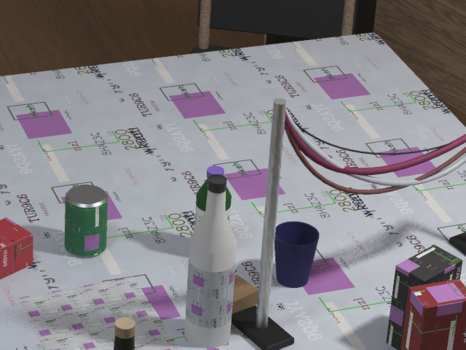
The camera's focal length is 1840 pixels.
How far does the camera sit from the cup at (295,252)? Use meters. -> about 3.14 meters
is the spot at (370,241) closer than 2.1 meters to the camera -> no
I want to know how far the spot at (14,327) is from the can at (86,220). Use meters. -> about 0.25 meters
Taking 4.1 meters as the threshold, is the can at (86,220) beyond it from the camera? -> no
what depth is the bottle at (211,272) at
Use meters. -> about 2.95 meters
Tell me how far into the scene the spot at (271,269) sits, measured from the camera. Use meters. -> about 3.00 meters
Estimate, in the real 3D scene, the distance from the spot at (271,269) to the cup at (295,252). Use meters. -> about 0.15 meters
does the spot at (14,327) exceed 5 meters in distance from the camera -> no
